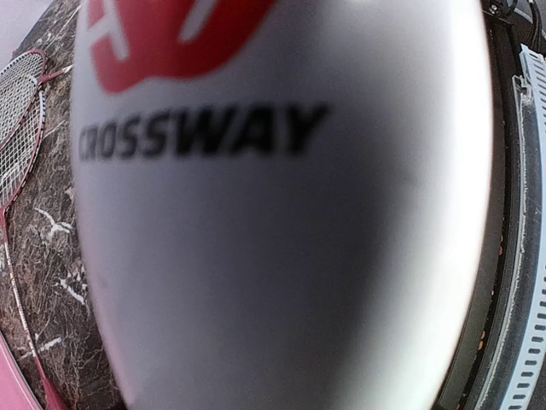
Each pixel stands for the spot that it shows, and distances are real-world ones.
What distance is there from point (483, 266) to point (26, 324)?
447 millimetres

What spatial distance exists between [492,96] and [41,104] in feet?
1.73

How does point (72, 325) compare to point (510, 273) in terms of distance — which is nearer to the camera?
point (510, 273)

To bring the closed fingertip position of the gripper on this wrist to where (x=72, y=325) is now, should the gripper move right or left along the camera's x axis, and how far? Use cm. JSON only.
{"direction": "left", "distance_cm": 18.7}

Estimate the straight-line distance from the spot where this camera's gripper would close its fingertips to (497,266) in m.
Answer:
0.22

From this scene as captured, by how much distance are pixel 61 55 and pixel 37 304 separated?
0.34m

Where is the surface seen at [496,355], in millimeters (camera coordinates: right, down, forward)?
(192, 124, 168)

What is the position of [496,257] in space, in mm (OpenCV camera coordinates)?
(194, 43, 190)

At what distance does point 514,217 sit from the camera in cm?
19.3

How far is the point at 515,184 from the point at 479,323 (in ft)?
0.42

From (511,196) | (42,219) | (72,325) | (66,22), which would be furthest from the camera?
(66,22)

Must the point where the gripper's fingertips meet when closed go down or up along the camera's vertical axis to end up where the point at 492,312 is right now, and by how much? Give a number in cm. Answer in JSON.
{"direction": "down", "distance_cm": 3.4}

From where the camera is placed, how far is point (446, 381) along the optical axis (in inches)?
6.82

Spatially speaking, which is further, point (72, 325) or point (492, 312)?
point (72, 325)

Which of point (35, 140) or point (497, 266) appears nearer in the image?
point (497, 266)

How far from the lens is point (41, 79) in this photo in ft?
0.94

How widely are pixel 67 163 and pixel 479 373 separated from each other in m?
0.44

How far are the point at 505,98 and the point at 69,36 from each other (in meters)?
0.58

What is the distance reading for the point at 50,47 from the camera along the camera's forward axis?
12.86 inches

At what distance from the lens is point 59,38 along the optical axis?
32.9cm

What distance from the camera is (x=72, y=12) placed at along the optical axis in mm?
344

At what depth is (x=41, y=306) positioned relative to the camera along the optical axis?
229 mm

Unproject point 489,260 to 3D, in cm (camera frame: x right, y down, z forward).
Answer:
(18.5, 4.5, 19.1)

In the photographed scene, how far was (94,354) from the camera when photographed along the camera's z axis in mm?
212

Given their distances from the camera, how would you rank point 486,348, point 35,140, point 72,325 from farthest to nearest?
1. point 35,140
2. point 72,325
3. point 486,348

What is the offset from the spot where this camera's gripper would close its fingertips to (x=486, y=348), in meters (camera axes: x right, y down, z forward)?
(0.180, 0.063, 0.081)

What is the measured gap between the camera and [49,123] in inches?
11.12
